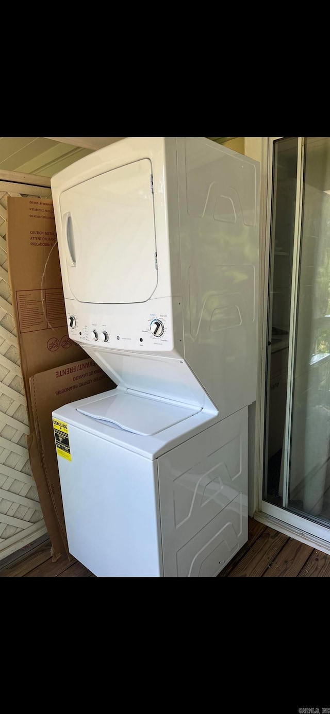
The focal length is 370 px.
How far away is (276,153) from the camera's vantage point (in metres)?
1.84

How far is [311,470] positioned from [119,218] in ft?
5.47

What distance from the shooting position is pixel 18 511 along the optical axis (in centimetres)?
203

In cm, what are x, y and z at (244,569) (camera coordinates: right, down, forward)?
(40, 108, 187)

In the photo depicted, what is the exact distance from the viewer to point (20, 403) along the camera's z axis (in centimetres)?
194

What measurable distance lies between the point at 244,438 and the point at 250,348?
468 mm

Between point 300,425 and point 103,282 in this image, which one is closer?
point 103,282

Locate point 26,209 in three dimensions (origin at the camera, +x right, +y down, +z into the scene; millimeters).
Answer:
(-668, -713, 1774)

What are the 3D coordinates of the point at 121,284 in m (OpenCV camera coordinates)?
(-0.17, -0.28, 1.42)

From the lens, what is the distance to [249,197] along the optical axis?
1.66 m

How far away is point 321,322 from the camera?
1.84 m

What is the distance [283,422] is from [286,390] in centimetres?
20

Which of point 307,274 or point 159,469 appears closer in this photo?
point 159,469

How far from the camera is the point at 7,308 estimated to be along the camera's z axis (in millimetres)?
1835

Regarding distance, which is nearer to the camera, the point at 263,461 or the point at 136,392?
the point at 136,392

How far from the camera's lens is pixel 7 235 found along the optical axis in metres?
1.74

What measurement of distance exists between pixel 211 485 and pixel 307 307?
3.32 ft

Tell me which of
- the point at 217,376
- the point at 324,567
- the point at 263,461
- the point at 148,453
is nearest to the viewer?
the point at 148,453

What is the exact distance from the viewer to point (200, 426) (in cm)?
148

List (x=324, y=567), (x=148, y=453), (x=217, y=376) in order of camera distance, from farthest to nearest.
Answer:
(x=324, y=567), (x=217, y=376), (x=148, y=453)

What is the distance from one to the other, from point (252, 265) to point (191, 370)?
660 mm

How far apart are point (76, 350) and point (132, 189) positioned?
105cm

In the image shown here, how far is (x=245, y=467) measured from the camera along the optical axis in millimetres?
1914
